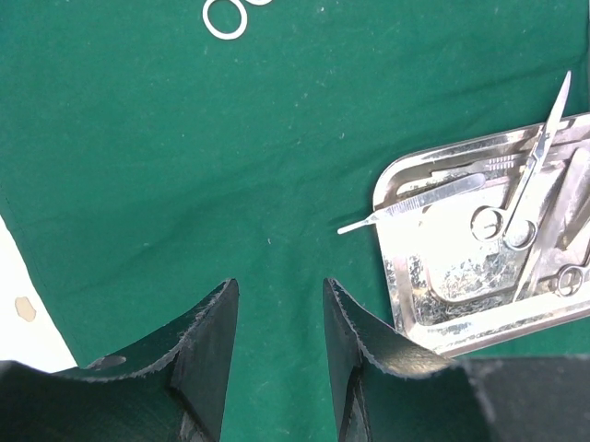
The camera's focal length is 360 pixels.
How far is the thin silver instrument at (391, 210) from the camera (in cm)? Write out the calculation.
True size: about 12.0 cm
Edges: (338, 229), (485, 177)
Size in the image = sqrt((485 - 338)^2 + (229 - 177)^2) = 156 px
Depth = focal length * true size / size in the image = 360 * 12.0 / 156 = 27.7 cm
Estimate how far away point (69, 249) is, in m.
0.242
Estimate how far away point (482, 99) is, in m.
0.261
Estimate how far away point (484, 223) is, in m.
0.278
